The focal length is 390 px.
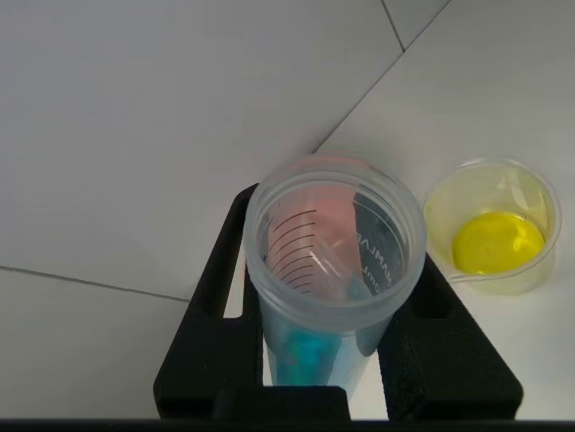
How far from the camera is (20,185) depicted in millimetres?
284

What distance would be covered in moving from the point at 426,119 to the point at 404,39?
10.0cm

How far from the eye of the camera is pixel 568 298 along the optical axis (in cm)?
30.6

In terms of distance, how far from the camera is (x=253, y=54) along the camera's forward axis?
0.330 metres

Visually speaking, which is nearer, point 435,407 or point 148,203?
point 435,407

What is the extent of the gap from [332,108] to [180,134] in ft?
0.586

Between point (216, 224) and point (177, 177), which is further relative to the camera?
point (216, 224)

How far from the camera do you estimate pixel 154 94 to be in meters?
0.301

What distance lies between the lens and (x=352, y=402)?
370mm

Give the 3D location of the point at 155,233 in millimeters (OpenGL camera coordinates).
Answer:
(-136, -17, -392)

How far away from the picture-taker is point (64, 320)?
39.2cm

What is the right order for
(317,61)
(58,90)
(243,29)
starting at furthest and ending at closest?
(317,61) → (243,29) → (58,90)

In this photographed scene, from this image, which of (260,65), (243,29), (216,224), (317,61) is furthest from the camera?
(216,224)

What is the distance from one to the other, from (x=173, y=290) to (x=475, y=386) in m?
0.441

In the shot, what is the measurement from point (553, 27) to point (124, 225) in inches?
17.53

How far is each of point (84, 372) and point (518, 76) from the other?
22.64 inches

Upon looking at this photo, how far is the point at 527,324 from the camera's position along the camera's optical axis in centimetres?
31.5

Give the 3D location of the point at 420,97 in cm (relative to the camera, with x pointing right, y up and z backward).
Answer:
(14.1, 12.7, -41.5)

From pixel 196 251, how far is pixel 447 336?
39.9 centimetres

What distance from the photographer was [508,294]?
0.327 metres

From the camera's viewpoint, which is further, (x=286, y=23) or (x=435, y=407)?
(x=286, y=23)

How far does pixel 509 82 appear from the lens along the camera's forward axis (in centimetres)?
37.2

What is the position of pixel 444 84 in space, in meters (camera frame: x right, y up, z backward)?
(0.163, 0.137, -0.405)
